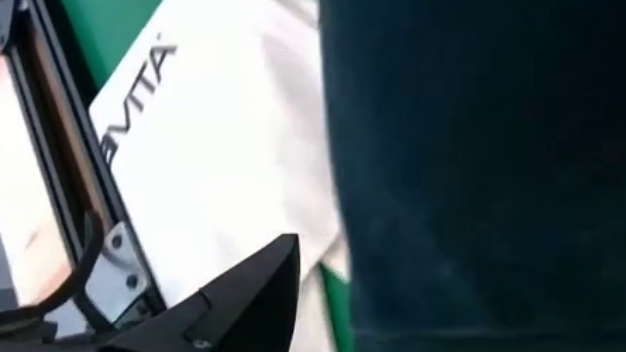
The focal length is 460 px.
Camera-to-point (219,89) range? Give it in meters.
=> approximately 0.264 metres
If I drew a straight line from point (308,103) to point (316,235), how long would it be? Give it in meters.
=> approximately 0.067 metres
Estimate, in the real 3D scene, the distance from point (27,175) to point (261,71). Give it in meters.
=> approximately 0.290 metres
